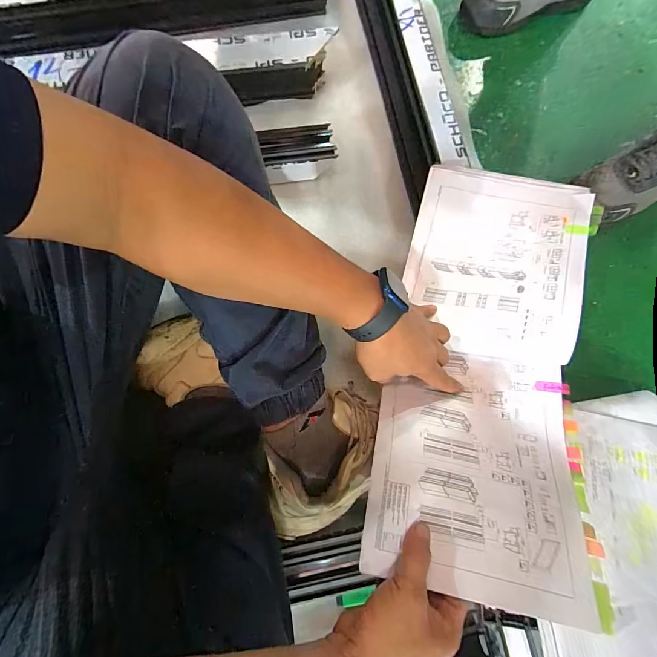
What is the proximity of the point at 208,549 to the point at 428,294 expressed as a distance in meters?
0.39

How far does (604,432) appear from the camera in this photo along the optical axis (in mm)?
464

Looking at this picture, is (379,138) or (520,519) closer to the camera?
(520,519)

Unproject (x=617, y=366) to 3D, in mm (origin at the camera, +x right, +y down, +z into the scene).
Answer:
(452, 60, 551)

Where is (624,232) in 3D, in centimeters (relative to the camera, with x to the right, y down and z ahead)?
(49.4, -16.0, 58.9)

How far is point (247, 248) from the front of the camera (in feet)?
0.88

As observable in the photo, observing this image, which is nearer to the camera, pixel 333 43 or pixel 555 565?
pixel 555 565

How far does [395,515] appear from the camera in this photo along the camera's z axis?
350 millimetres

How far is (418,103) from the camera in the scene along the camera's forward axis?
1.800 ft

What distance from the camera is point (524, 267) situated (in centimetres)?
45.2

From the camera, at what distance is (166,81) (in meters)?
0.28

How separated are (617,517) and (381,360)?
1.228 feet

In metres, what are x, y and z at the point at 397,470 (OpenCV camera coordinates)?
(0.072, 0.150, 0.369)

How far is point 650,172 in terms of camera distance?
0.54m

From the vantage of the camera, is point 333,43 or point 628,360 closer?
point 628,360

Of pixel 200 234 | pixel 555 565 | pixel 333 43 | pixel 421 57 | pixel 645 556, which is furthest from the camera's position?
pixel 333 43

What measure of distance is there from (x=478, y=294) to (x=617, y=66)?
595 millimetres

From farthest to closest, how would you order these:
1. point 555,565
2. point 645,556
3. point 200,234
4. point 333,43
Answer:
point 333,43, point 645,556, point 555,565, point 200,234

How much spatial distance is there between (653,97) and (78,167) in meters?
0.91

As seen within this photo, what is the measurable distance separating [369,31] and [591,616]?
836mm

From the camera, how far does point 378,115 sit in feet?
1.96

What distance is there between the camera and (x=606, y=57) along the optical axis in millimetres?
654

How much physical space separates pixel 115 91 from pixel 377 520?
1.460 ft
